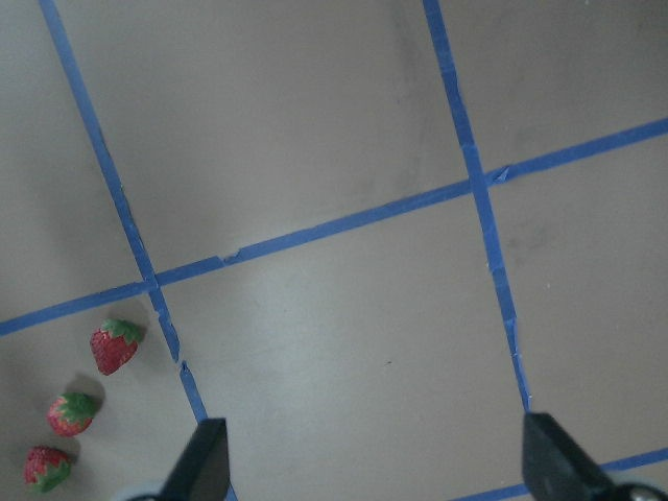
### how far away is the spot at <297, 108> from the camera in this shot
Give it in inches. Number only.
12.8

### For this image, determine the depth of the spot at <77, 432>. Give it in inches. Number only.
14.0

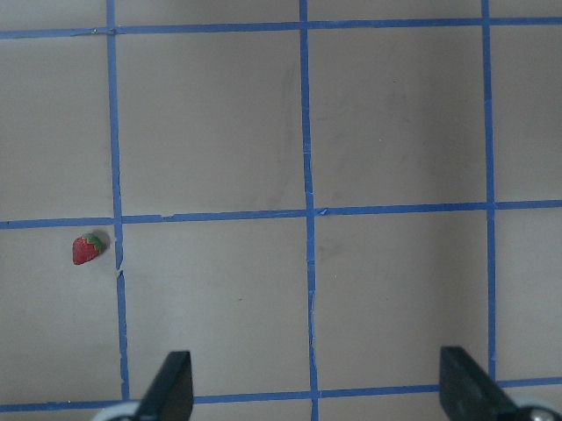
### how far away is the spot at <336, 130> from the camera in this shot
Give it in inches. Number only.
20.4

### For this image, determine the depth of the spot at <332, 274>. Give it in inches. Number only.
20.7

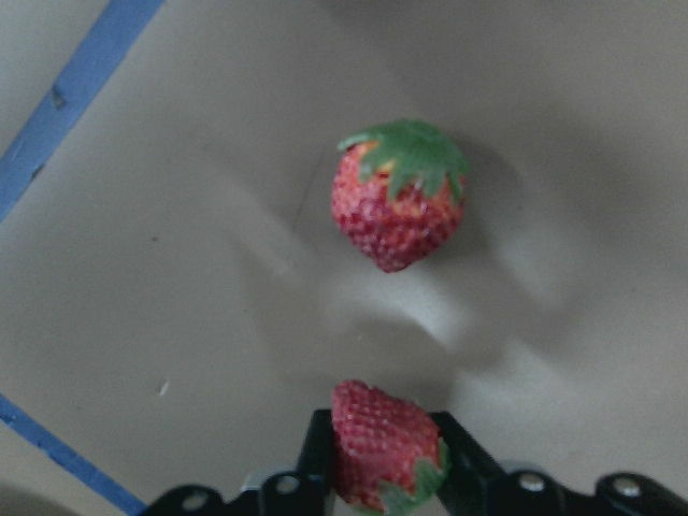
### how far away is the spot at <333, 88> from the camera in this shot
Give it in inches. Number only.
4.8

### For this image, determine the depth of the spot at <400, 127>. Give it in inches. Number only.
4.3

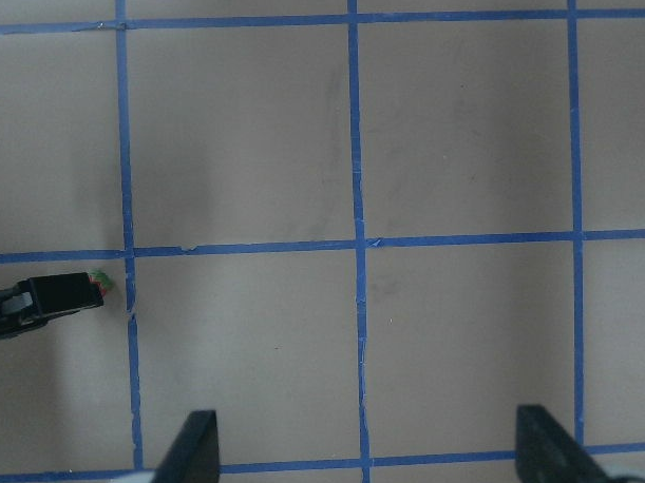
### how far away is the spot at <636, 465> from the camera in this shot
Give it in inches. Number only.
21.1

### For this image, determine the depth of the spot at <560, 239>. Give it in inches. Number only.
20.6

